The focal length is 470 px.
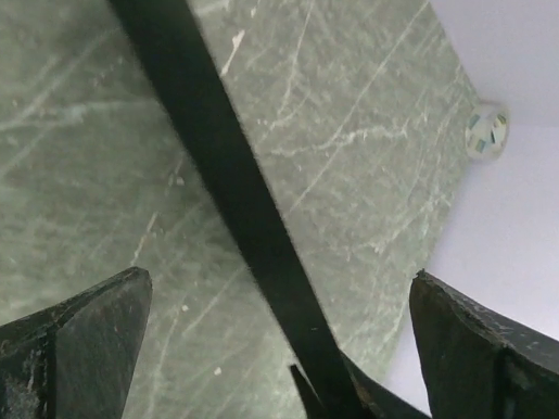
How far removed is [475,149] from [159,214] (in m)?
0.708

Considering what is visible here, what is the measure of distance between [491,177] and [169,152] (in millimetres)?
736

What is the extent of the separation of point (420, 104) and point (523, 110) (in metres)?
0.281

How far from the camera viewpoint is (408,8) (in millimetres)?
710

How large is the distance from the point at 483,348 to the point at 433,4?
780 millimetres

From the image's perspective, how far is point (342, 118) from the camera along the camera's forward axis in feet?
2.136

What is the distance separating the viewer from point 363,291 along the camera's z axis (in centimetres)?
76.9

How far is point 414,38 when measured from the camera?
0.735 m

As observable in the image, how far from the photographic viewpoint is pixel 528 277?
0.839 m

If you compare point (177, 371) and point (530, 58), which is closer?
point (177, 371)

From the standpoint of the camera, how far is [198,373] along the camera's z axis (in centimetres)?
55.4

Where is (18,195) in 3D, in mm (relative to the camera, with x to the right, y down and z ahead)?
(-211, -11, 387)

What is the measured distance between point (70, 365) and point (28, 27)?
1.171 feet

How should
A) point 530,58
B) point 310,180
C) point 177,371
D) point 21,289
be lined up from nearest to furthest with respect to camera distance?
point 21,289 → point 177,371 → point 310,180 → point 530,58

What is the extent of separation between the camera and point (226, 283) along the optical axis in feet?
1.833

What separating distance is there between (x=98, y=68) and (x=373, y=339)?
63.4 centimetres

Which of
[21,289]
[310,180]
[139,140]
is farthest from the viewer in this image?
[310,180]

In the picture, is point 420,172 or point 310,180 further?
point 420,172

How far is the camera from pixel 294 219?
24.45 inches

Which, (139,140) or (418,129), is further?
(418,129)

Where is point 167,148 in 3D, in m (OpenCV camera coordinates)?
(-0.111, -0.061, 0.473)

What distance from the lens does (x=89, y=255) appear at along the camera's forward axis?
437 mm

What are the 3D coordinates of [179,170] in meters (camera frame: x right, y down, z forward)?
(-0.102, -0.039, 0.487)
